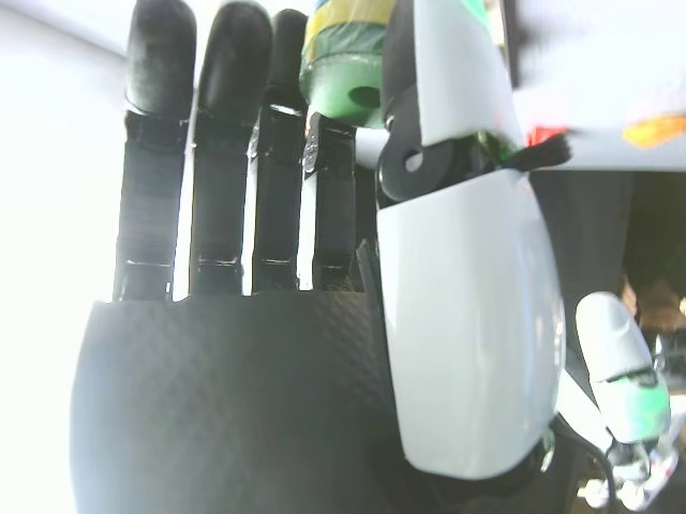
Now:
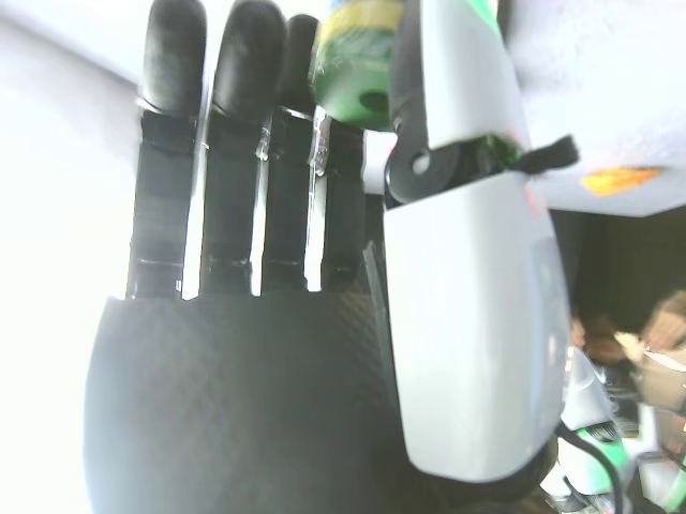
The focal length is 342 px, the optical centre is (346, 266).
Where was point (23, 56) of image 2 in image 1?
[80, 70]
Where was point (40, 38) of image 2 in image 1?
[92, 51]
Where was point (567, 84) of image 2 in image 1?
[589, 31]
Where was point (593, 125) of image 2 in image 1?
[624, 72]
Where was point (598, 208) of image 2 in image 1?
[645, 163]
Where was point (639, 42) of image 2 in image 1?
out of view
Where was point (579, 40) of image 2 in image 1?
out of view
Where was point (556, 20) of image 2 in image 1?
out of view
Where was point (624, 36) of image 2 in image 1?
out of view
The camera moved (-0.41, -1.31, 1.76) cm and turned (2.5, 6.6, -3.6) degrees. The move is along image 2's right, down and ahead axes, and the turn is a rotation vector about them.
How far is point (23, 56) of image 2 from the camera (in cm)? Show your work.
In image 1: (80, 70)
Lens distortion: too large to triangulate
Estimated depth ≈ 25.0 cm
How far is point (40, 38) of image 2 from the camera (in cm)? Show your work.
In image 1: (92, 51)
Lens distortion: too large to triangulate
Estimated depth ≈ 25.3 cm
